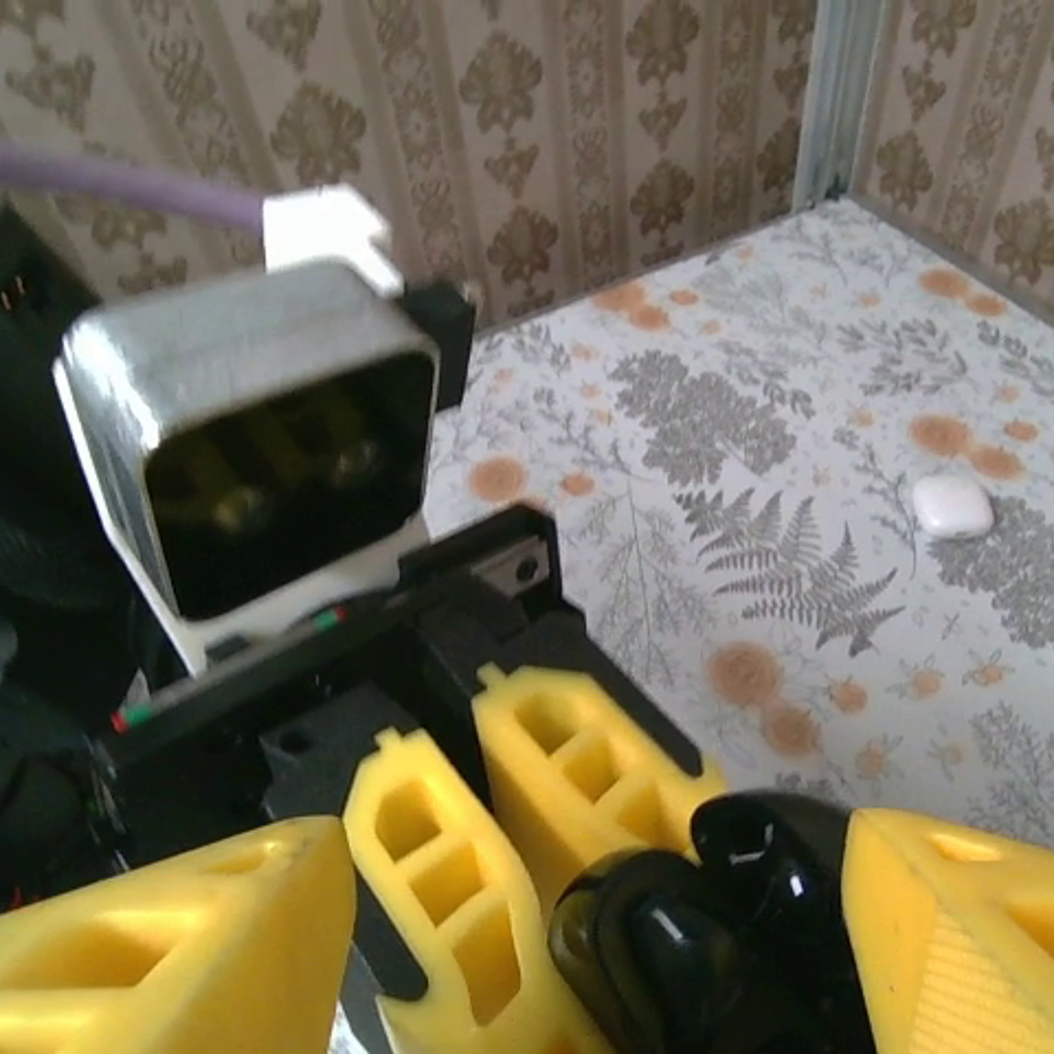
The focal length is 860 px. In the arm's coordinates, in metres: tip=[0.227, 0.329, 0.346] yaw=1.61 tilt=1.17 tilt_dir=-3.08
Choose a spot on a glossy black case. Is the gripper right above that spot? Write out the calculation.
Glossy black case: at (727, 934)
Going straight down, the gripper lands at: (606, 908)
Error right in the image ≈ 0.015 m
Error up in the image ≈ -0.004 m
Image right, in the arm's axes = (cos(yaw), sin(yaw)) = (cos(1.61), sin(1.61)) = (-0.039, 0.999)
Image up, in the arm's axes = (-sin(yaw), cos(yaw)) = (-0.999, -0.039)
Move = error right · image right + error up · image up = 0.015 · (-0.039, 0.999) + (-0.004) · (-0.999, -0.039) = (0.003, 0.015) m
Target = tip + move = (0.227, 0.329) + (0.003, 0.015) = (0.230, 0.344) m
Distance to move = √(0.003² + 0.015²) = 0.015 m
Lined up (within 0.02 m)? 0.015 < 0.02, so yes
